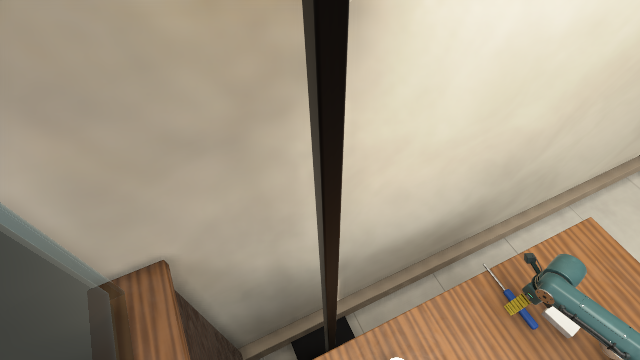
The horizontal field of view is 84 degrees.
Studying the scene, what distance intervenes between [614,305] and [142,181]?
1374 millimetres

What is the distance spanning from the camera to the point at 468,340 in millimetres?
1065

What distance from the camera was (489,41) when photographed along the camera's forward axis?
79.0 cm

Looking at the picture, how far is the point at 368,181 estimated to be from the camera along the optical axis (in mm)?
1026

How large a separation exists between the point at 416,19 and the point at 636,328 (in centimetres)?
114.4

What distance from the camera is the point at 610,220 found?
7.060 ft

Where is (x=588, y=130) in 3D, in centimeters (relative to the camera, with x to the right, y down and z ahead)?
(113.1, -20.8, 151.2)

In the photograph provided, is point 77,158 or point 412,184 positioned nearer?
point 77,158

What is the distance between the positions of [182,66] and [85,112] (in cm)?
15.3

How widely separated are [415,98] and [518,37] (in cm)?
27.3

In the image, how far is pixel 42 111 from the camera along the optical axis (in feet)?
1.61

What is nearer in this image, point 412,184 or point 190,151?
point 190,151

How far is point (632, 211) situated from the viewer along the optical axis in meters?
2.18

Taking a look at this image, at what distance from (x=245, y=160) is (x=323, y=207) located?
0.796 ft

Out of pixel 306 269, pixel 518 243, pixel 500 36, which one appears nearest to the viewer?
pixel 500 36

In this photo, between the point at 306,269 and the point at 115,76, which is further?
the point at 306,269

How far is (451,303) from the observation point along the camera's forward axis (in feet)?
3.70

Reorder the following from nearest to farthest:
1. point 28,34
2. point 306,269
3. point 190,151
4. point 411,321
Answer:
point 28,34
point 190,151
point 411,321
point 306,269

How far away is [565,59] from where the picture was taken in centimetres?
99.0

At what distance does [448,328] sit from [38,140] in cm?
110.0

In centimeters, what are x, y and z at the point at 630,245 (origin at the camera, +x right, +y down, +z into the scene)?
(177.8, 37.5, 205.5)

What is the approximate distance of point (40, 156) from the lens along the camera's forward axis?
1.764ft

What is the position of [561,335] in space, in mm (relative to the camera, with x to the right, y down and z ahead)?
(717, 462, 1066)
